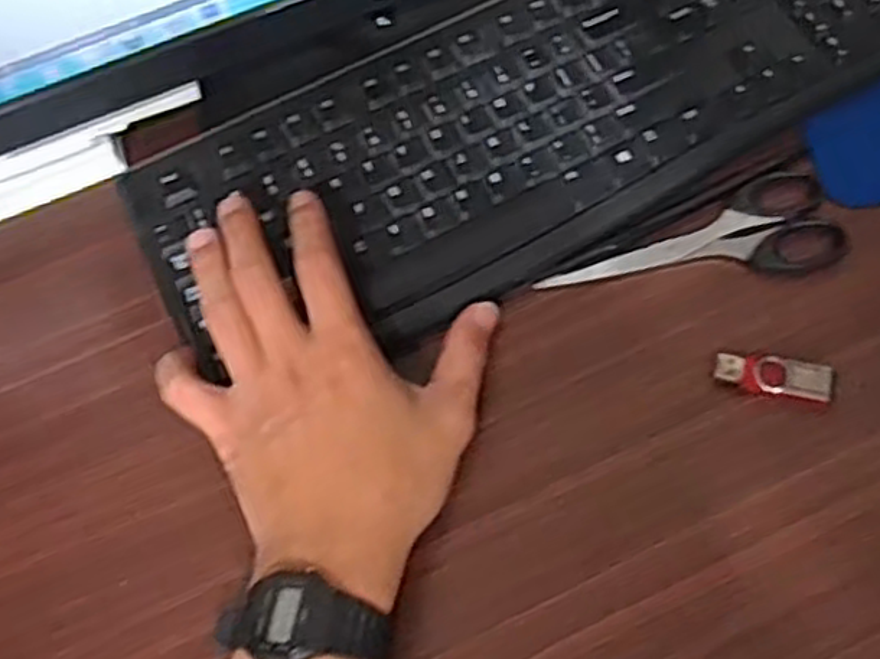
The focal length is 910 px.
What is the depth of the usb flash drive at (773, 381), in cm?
42.0
